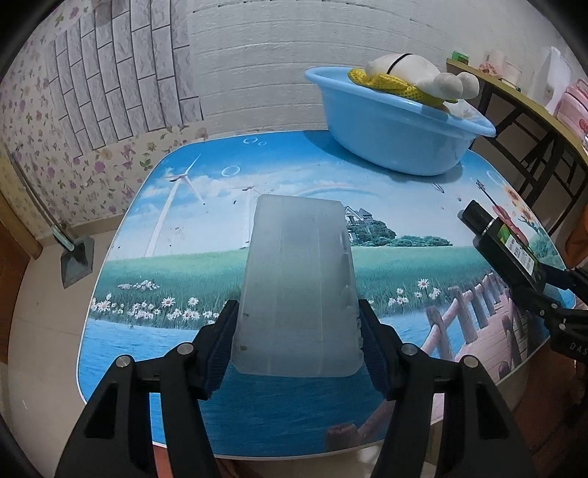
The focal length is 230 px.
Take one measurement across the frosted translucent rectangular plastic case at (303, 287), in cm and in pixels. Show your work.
True size ≈ 5.6 cm
Edges: (243, 283), (356, 291)
Apparent size = √((356 − 243)² + (291 − 283)²) = 113 px
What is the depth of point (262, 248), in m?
0.119
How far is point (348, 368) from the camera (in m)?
0.096
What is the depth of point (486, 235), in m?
0.153
